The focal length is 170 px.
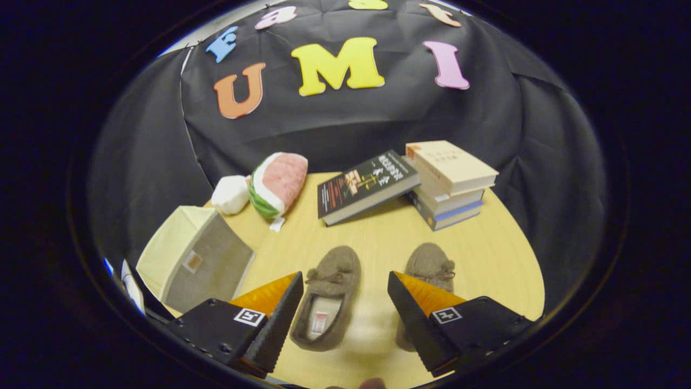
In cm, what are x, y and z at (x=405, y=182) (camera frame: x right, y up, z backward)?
(12.3, 3.9, -37.6)

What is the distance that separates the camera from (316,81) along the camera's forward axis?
539mm

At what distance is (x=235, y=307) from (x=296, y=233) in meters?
0.357

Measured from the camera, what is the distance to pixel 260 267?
323 mm

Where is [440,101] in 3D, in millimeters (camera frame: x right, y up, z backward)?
(367, 445, -530)

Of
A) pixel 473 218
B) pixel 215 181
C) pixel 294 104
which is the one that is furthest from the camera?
pixel 215 181

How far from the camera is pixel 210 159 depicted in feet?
2.554

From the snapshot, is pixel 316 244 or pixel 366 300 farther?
pixel 316 244

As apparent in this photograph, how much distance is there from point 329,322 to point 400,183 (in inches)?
13.73

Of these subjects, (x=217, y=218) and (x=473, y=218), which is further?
(x=473, y=218)

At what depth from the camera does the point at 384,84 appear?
52.4 centimetres

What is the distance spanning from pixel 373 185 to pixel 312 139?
436mm

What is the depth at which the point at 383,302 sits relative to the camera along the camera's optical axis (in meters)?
0.237

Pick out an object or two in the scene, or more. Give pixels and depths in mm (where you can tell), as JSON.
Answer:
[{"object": "desk", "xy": [378, 237], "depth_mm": 372}, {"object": "storage box", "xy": [191, 259]}]

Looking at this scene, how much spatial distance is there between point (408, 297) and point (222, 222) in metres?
0.351

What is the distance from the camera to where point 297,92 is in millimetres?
571

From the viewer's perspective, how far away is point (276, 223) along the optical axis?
0.447 metres

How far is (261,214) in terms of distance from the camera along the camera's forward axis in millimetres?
417
